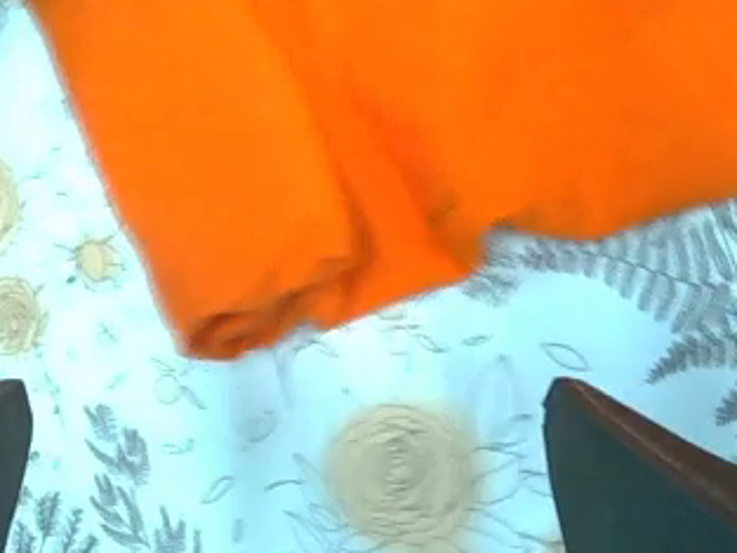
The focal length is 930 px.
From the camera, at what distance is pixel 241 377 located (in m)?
0.278

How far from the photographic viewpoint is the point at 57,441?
0.296 meters

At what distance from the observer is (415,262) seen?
0.250m

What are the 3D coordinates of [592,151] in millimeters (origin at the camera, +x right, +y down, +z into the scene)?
(58, -32, 246)

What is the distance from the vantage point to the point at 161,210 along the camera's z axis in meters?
0.254

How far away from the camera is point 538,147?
25.0cm

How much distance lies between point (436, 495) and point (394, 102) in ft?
0.361

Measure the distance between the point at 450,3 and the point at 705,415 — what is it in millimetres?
127

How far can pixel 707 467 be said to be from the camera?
0.108 metres

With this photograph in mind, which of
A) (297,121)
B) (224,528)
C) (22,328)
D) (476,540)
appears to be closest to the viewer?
(297,121)

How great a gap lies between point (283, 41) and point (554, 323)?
0.110 metres

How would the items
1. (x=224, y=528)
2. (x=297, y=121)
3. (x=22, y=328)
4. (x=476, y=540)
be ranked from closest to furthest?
(x=297, y=121)
(x=476, y=540)
(x=224, y=528)
(x=22, y=328)

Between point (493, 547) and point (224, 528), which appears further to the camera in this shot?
point (224, 528)

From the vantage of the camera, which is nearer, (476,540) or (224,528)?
(476,540)

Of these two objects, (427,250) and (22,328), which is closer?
(427,250)

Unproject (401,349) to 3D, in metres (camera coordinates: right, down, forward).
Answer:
(0.009, 0.021, 0.265)

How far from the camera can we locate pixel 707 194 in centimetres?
23.9

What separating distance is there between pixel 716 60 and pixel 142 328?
0.181 meters

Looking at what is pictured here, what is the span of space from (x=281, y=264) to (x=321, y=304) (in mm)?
23

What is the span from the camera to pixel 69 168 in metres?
0.299

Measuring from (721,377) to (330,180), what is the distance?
111mm

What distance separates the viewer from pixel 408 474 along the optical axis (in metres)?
0.263

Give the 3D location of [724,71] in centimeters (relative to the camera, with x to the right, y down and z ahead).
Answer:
(8.8, -5.1, 23.7)
